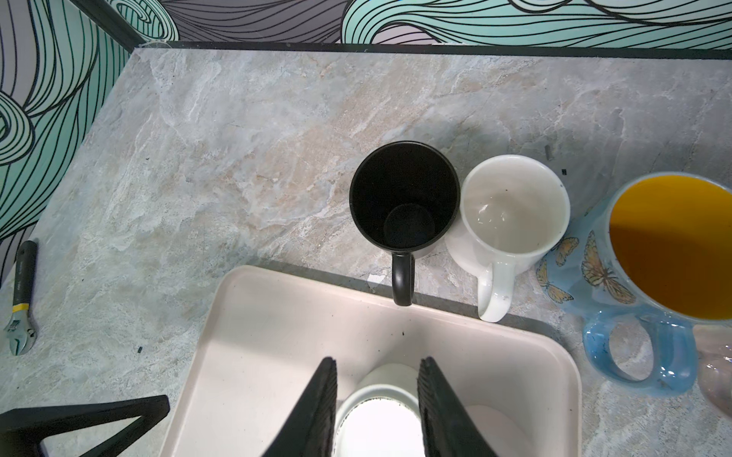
the blue mug camera distance: 18.5cm
the blue mug horizontal side vs hand: right
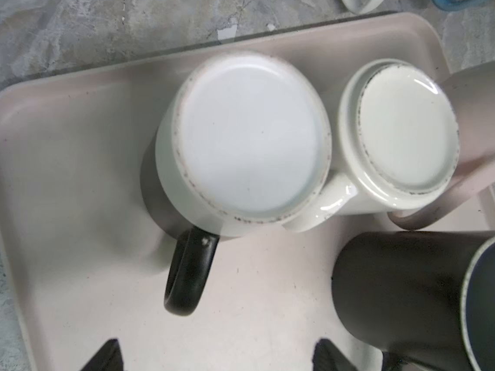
the handle at x=197, y=242 camera distance: 14.3cm
the black mug at x=464, y=305 horizontal side vs hand: right
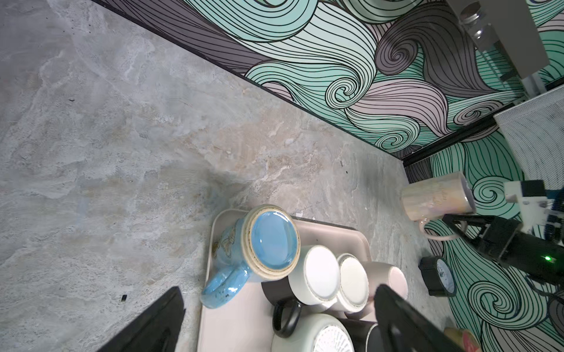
the tray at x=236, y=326 camera distance: 28.1cm
the blue mug horizontal side vs hand: left
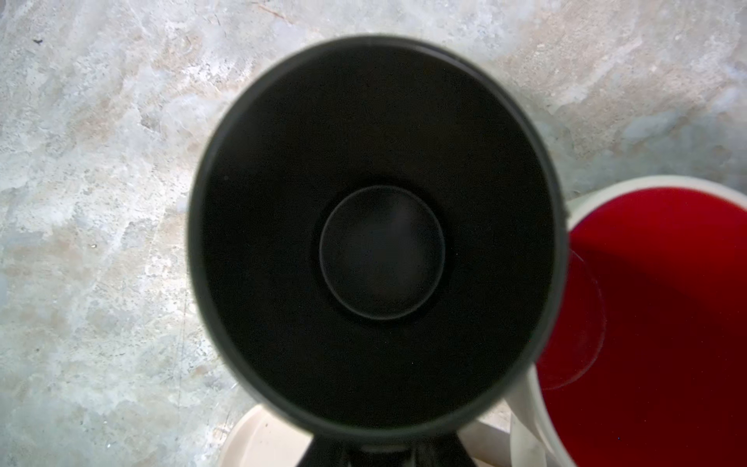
the mug at x=631, y=393 camera distance: 10.7cm
the mug at x=631, y=393 horizontal side vs hand: right
